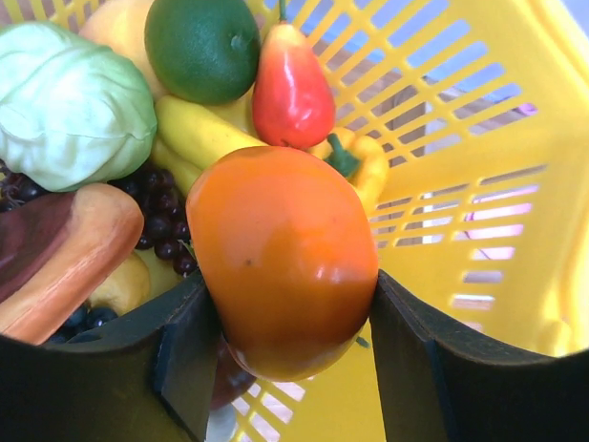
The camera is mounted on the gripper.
[request] depth from camera for the orange toy fruit at pixel (283, 256)
[reply] Around 101 millimetres.
[request] From where the camera stands, is the cabbage at pixel (66, 103) or the red pepper at pixel (291, 88) closer?
[reply] The cabbage.
[request] What distance separates the surface at (388, 38) from the camera?
[reply] Around 225 millimetres.
[request] distance from camera to the surface at (166, 414)?
[reply] Around 80 millimetres.
[request] Depth of the surface at (67, 21) from the viewer?
[reply] Around 250 millimetres.
[request] Measure how far the red pepper at pixel (291, 88) and the orange toy fruit at pixel (283, 256) are from each other.
[reply] Around 163 millimetres.
[request] From where the camera sits, does the surface at (116, 206) lie nearer than the surface at (267, 125)? Return a boolean.
[reply] True
